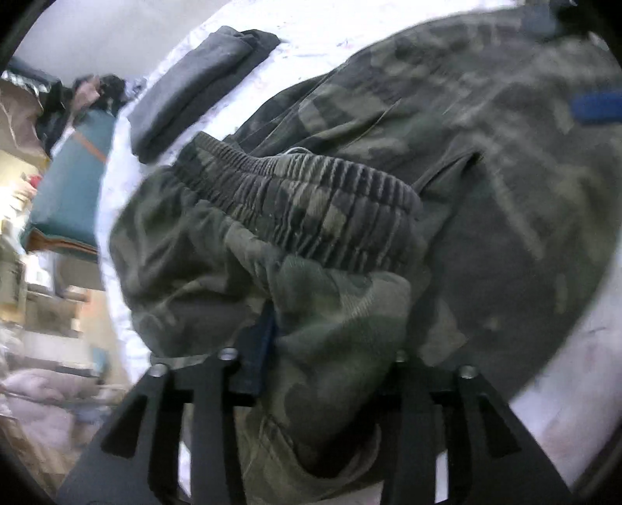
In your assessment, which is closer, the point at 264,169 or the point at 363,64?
the point at 264,169

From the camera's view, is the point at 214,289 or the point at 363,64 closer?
the point at 214,289

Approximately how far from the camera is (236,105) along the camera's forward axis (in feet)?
0.904

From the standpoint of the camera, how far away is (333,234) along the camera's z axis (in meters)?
0.089

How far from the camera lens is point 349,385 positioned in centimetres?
7.0

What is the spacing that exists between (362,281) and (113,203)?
50.9 centimetres

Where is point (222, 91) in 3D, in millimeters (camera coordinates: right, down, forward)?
(-139, -244, 292)

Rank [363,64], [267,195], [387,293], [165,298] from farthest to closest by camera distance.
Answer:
[363,64] > [165,298] > [267,195] > [387,293]

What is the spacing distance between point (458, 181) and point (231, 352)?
0.151 meters

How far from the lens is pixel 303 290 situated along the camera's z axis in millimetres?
87

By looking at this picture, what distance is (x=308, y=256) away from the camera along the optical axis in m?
0.092

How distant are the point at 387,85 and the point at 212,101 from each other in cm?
27.2

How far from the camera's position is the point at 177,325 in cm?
12.7

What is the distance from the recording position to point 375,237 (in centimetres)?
8.9

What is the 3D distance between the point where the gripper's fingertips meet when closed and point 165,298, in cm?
9.5

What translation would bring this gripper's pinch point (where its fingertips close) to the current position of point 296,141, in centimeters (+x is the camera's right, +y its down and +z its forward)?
(-1.2, -11.9, 4.4)

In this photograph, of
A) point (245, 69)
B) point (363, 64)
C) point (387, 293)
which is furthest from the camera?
point (245, 69)

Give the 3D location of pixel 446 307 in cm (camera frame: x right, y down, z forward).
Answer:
(7.4, 3.2, 11.4)

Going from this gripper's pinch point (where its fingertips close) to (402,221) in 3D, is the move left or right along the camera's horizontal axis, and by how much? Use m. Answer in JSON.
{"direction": "right", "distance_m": 0.036}

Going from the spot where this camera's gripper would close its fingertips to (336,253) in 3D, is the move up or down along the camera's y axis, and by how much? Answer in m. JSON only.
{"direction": "up", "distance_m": 0.033}

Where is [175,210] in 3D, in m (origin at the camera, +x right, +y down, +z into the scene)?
(-0.087, -0.025, 0.134)

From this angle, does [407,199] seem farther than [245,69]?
No

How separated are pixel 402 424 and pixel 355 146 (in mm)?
158

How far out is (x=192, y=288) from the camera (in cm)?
12.6

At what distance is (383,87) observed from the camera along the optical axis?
16.2 centimetres

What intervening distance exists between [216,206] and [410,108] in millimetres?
153

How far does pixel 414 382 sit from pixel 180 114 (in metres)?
0.415
